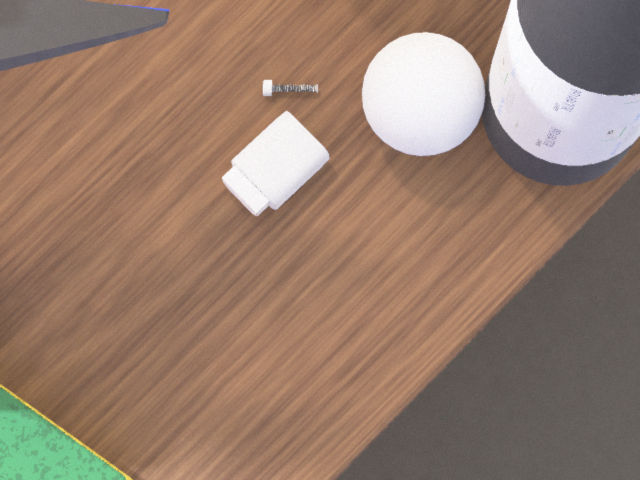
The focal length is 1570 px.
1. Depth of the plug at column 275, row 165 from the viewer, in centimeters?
73.1 centimeters
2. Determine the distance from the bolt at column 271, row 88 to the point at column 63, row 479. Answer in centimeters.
20.8 centimeters
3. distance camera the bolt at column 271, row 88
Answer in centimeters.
75.1 centimeters
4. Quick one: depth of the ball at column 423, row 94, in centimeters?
69.8 centimeters
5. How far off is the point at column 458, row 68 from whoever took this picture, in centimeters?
70.3 centimeters
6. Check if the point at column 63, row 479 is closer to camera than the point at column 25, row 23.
Nope
